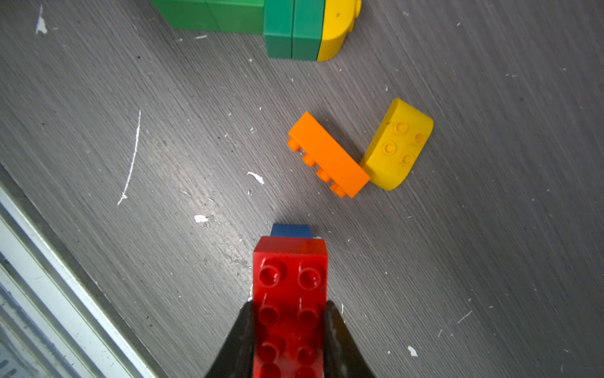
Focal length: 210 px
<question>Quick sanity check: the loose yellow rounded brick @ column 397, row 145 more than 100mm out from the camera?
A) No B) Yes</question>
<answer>B</answer>
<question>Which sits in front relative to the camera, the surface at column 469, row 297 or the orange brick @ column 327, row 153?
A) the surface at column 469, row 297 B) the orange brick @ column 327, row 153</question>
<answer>B</answer>
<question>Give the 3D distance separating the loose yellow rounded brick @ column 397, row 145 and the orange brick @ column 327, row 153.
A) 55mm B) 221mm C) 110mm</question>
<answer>A</answer>
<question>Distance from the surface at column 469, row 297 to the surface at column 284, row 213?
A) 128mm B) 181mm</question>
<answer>B</answer>
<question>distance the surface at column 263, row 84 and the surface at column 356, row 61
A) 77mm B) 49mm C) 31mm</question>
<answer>A</answer>
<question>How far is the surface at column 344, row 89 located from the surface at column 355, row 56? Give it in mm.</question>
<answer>25mm</answer>
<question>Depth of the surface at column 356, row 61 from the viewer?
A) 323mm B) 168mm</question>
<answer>B</answer>
